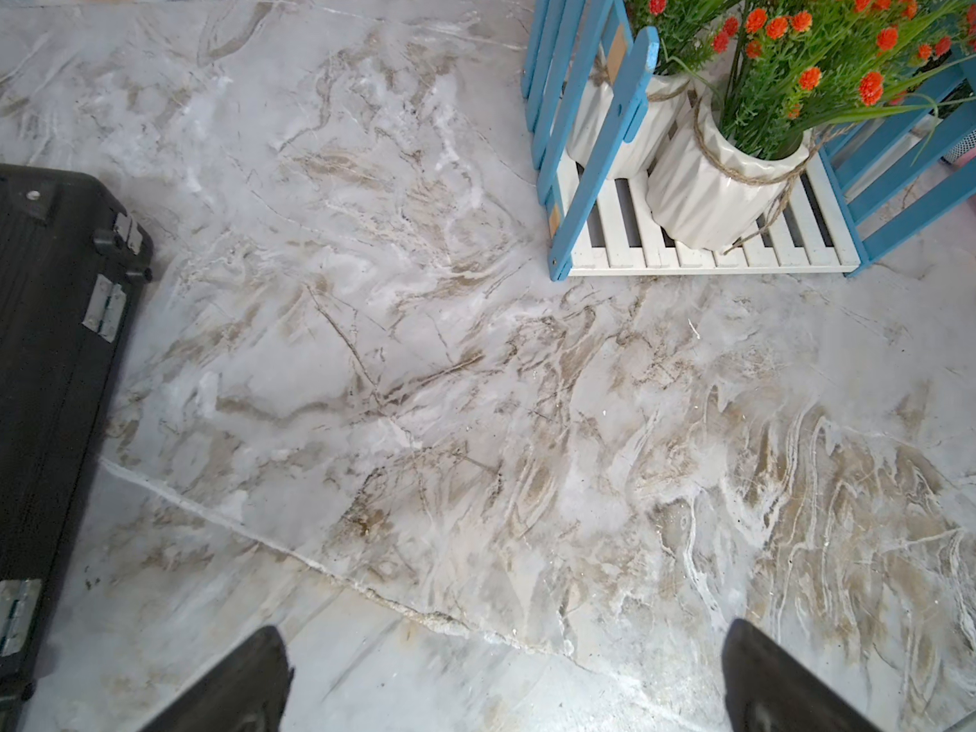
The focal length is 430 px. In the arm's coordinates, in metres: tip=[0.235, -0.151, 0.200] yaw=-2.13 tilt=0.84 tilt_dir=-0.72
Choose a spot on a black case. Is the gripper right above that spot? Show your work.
Black case: pixel (22, 250)
Where the gripper would land: (453, 600)
Error right in the picture ≈ -0.239 m
Error up in the picture ≈ 0.165 m
Picture right, in the arm's axes = (cos(yaw), sin(yaw)) = (cos(-2.13), sin(-2.13)) = (-0.531, -0.848)
Picture up, in the arm's axes = (-sin(yaw), cos(yaw)) = (0.848, -0.531)
Move = error right × picture right + error up × picture up = -0.239 × (-0.531, -0.848) + 0.165 × (0.848, -0.531) = (0.267, 0.115) m
Goal = tip + move = (0.235, -0.151) + (0.267, 0.115) = (0.502, -0.036) m
Length of the move = √(0.267² + 0.115²) = 0.291 m
Lined up (within 0.02 m)? 0.291 ≥ 0.02, so no
